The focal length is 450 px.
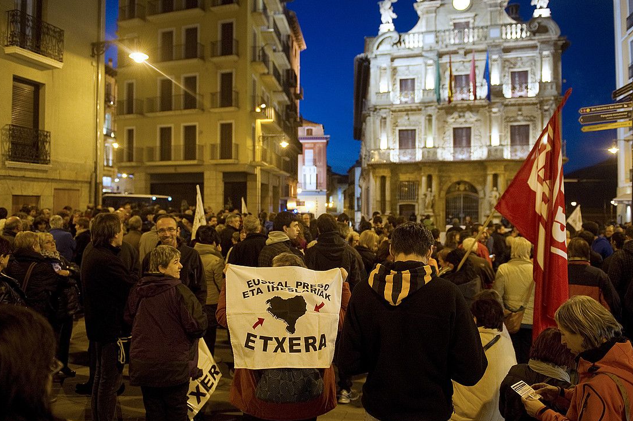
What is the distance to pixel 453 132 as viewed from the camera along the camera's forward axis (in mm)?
35314

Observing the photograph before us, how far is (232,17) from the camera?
2585 centimetres

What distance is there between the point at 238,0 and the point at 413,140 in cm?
1743

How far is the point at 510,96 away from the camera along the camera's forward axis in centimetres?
3398

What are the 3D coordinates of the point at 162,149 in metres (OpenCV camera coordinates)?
(-9.31, -3.71, 27.36)

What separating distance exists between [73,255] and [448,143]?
31.6 meters

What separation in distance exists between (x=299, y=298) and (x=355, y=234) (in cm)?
558

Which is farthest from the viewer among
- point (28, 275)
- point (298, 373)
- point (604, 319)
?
point (28, 275)

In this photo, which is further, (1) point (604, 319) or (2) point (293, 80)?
(2) point (293, 80)

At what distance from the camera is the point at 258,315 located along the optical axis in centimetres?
335

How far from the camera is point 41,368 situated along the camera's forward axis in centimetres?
136

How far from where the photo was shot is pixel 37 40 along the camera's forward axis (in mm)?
13099

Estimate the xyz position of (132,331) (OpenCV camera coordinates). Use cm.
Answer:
(-143, 94, 354)

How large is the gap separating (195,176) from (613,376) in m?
26.3

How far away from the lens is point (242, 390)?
3206mm

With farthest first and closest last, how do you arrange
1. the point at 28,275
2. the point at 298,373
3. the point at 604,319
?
the point at 28,275 > the point at 298,373 > the point at 604,319

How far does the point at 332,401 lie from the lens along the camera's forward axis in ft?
10.5

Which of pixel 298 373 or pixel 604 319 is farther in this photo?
pixel 298 373

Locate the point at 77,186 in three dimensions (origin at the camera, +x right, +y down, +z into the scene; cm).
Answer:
(-761, -76, 1448)

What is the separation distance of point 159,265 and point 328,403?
1.63 meters

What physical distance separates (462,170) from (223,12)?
20515mm

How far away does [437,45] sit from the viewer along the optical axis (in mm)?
35010

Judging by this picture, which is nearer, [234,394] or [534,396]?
[534,396]
